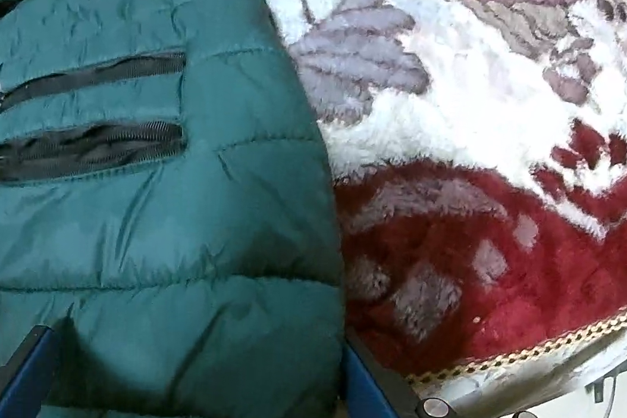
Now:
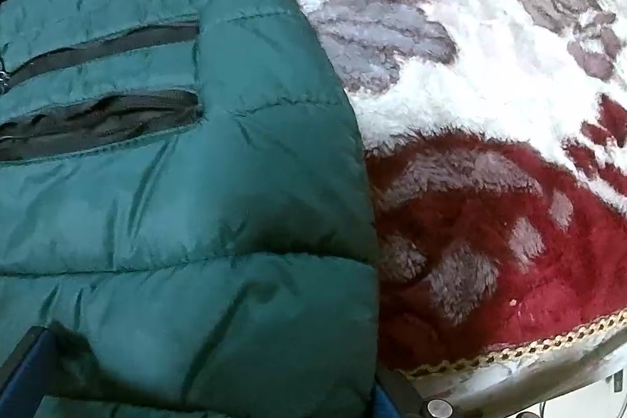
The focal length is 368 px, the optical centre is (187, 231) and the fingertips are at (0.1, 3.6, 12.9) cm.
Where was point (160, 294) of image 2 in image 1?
[146, 311]
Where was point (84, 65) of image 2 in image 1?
[77, 92]
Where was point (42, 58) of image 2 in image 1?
[36, 81]
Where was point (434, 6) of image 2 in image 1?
[411, 38]
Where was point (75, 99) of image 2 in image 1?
[67, 124]
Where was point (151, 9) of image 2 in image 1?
[141, 40]
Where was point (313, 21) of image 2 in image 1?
[293, 52]
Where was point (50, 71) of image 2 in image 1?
[44, 95]
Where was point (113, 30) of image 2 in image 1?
[104, 58]
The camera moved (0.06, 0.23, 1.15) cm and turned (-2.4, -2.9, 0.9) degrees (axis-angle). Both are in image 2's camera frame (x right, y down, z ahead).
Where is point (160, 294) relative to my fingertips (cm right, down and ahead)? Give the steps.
Match in image 1: (146, 311)
Lens distortion: small
Corrected for the turn = (146, 311) rotated by (2.4, 2.9, -0.9) degrees = (166, 295)
Parallax in x = 166 - 160 = 6 px, too small to triangulate
Depth: about 9.8 cm
Right of the camera = (x - centre x) * depth / focal length = (160 - 187) * 9.8 / 368 = -0.7 cm
Down from the camera = (y - centre y) * depth / focal length = (294 - 231) * 9.8 / 368 = 1.7 cm
Offset = (right, down, depth) - fingertips = (-0.7, 1.7, 9.8) - (0.1, 3.6, 12.9) = (-0.8, -1.9, -3.1) cm
If I closed now, would that point be between the fingertips? no
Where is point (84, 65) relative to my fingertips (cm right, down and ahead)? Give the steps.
Match in image 1: (77, 92)
Lens distortion: too large to triangulate
Depth: about 14.6 cm
Right of the camera: about -4.5 cm
Down from the camera: about -7.3 cm
Offset = (right, down, depth) - fingertips = (-4.5, -7.3, 14.6) - (0.1, 3.6, 12.9) = (-4.6, -10.9, 1.7) cm
If I closed now, would that point be between the fingertips? no
